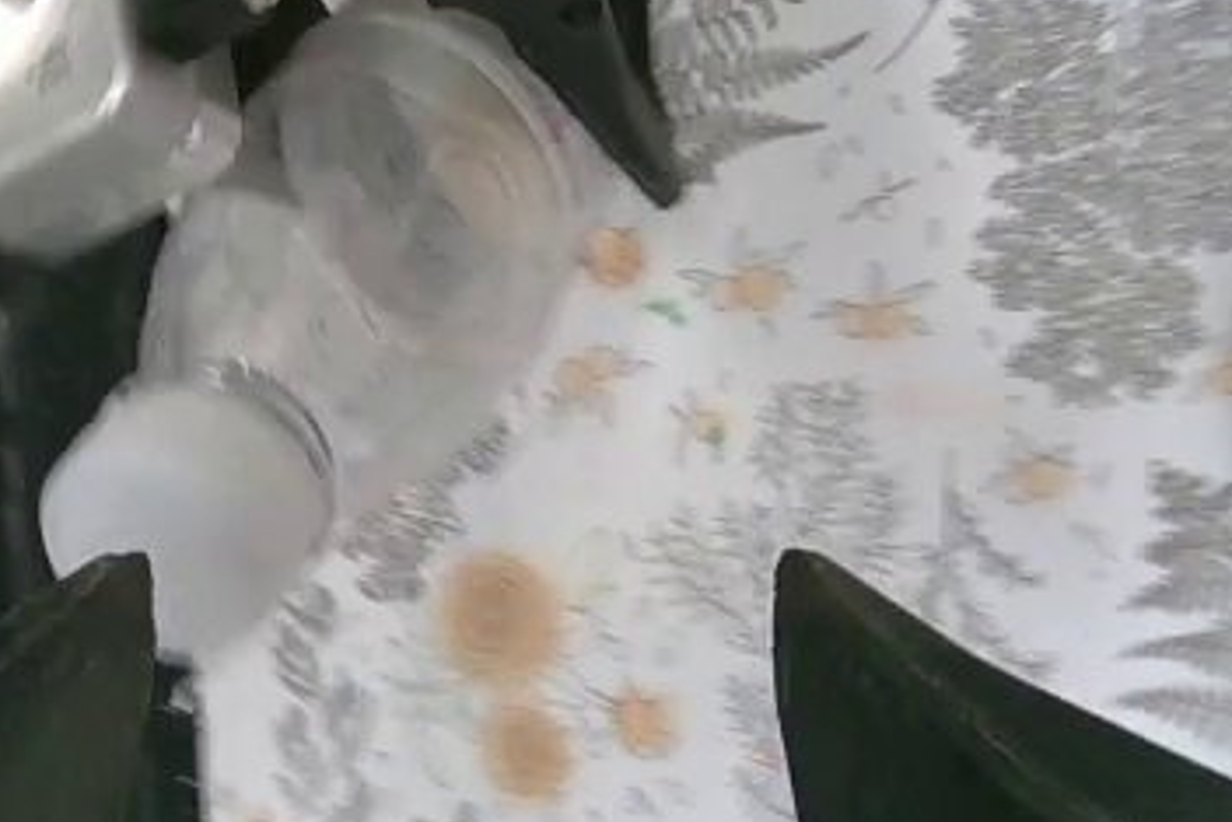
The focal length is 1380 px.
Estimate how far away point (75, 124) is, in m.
0.173
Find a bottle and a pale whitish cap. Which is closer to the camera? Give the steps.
Bottle: at (358, 288), depth ≈ 20.2 cm
Pale whitish cap: at (187, 480), depth ≈ 16.4 cm
Comparison: 16.4 < 20.2
Closer: pale whitish cap
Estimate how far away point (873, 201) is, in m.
0.389
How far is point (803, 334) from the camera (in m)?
0.394
